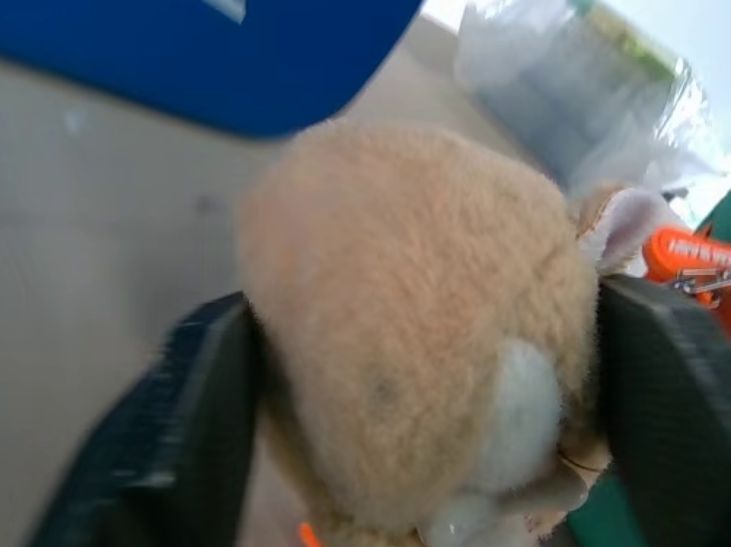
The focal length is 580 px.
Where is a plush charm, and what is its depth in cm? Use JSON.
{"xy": [414, 341], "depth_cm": 7.4}
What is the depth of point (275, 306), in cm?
8.5
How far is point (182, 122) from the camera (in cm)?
22.0
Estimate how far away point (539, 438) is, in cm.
7.9
